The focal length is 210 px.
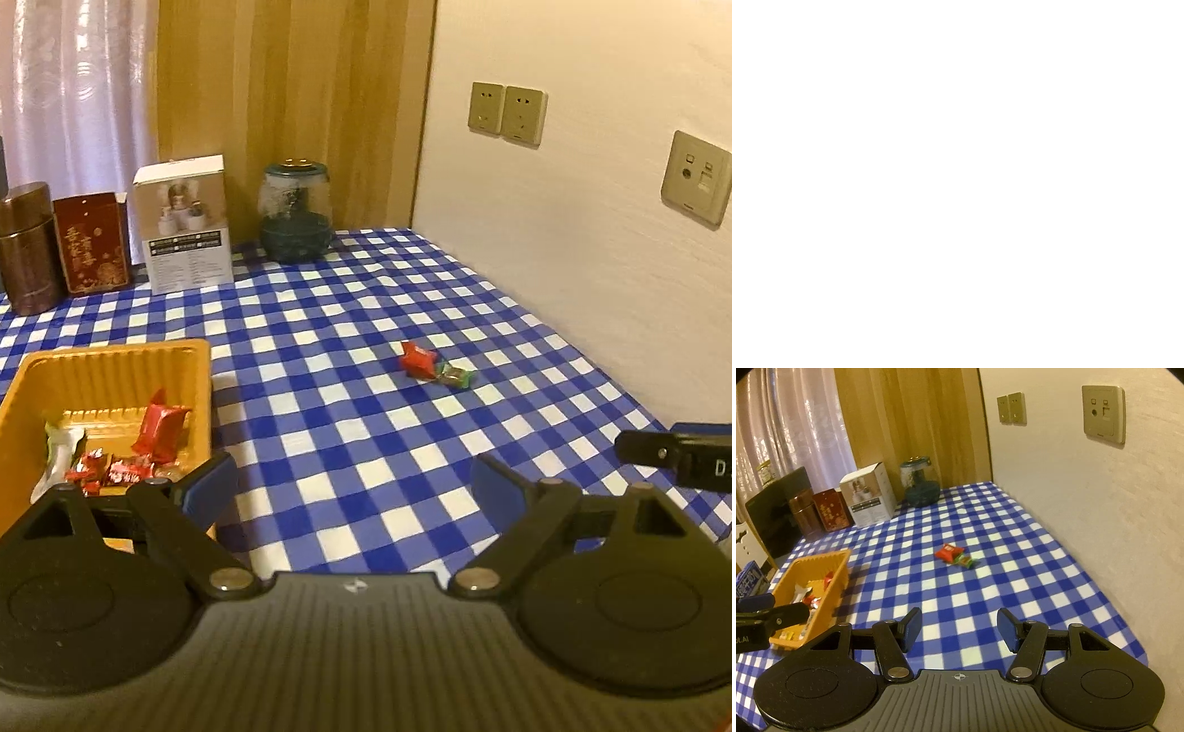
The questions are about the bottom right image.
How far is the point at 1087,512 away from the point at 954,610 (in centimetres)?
29.4

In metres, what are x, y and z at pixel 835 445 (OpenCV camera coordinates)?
(-0.957, -0.902, 1.226)

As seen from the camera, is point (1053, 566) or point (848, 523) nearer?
point (1053, 566)

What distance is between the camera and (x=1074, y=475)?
321mm

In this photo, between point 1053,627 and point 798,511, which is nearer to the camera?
point 1053,627

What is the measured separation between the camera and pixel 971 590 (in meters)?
0.377

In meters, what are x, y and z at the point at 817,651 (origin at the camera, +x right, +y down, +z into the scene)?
(-0.052, 0.033, 0.059)

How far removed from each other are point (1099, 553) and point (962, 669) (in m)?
0.296

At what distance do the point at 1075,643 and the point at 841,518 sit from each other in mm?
790

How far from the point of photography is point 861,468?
0.667 m

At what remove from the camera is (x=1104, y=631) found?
10.01 inches

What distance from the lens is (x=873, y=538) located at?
1.964ft

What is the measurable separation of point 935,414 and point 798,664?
0.790 m

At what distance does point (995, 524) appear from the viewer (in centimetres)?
53.9

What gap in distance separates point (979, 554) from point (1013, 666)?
0.399 meters

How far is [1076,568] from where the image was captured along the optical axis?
1.208 ft

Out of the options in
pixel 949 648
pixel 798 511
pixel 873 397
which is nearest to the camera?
pixel 949 648

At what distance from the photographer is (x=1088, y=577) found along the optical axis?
344mm

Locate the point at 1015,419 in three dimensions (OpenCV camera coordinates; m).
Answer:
(0.149, -0.377, 0.446)

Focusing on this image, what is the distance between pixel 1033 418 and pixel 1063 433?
0.116 meters

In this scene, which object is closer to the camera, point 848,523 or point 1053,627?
point 1053,627

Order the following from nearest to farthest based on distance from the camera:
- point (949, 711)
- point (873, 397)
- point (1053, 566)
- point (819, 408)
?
point (949, 711), point (1053, 566), point (873, 397), point (819, 408)

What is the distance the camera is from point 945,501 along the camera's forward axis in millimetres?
707
